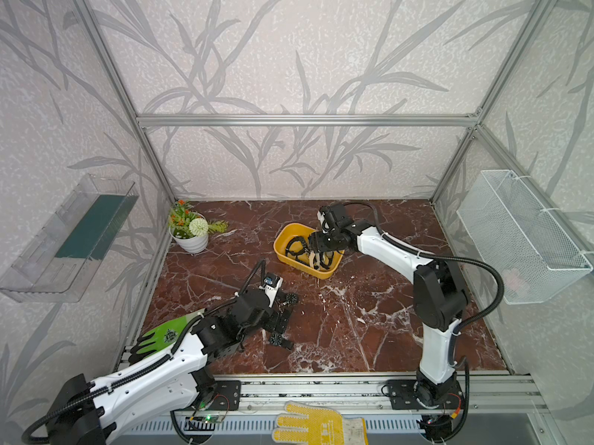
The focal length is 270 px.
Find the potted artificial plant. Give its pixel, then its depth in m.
(189, 229), 0.941 m
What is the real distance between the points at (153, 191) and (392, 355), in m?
1.062
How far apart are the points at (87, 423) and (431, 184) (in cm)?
131.1
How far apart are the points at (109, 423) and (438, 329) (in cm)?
60.0
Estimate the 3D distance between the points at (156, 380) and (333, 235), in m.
0.534
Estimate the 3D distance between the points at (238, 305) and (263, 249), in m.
0.481
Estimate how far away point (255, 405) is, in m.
0.738
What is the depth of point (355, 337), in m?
0.853
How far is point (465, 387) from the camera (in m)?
0.740
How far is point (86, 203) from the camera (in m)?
0.763
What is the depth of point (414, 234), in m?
1.113
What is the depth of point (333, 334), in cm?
86.2
